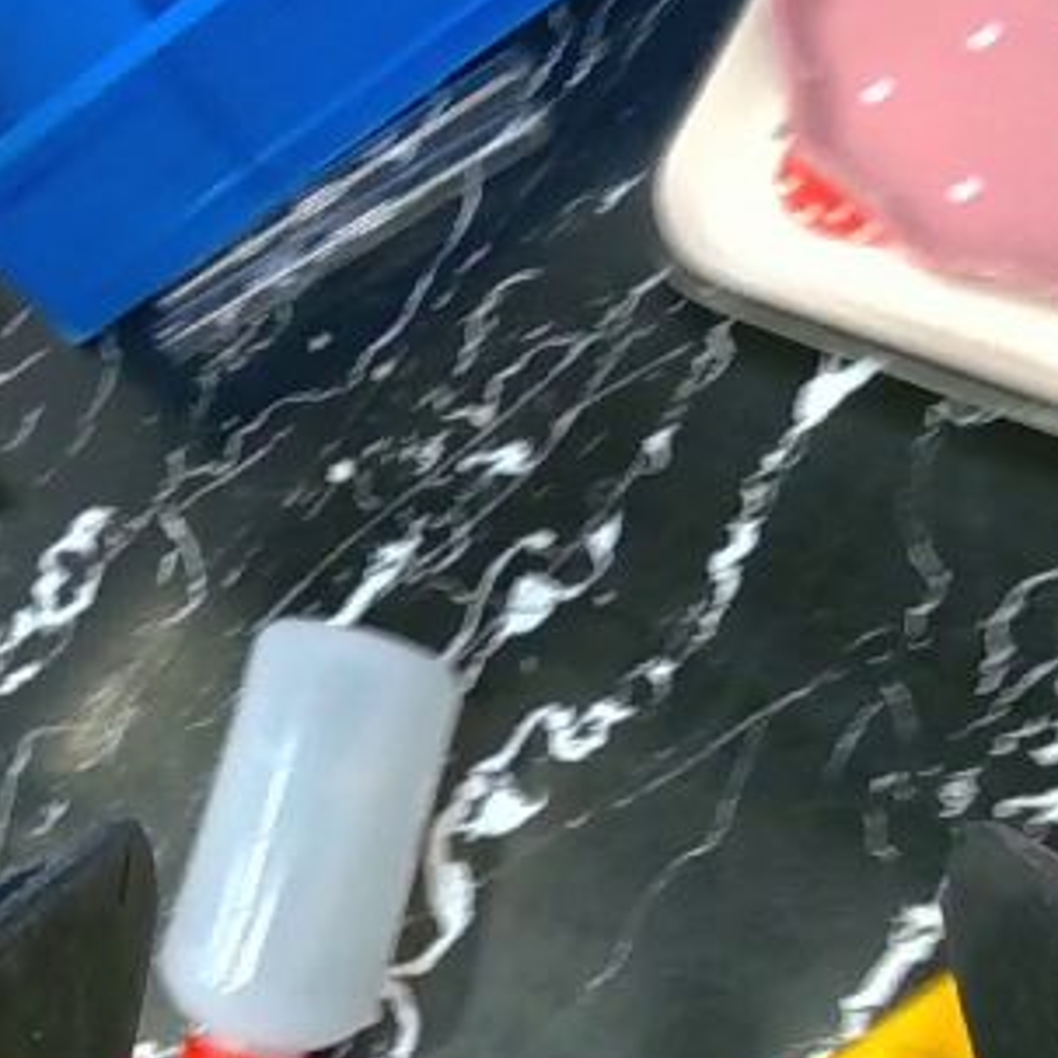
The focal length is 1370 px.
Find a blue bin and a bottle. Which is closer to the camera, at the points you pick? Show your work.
Blue bin: pixel (193, 82), depth ≈ 41.2 cm
Bottle: pixel (281, 937), depth ≈ 34.4 cm
Depths: 34.4 < 41.2
Closer to the camera: bottle
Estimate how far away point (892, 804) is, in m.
0.367
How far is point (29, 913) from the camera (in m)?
0.115
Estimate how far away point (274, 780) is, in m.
0.356
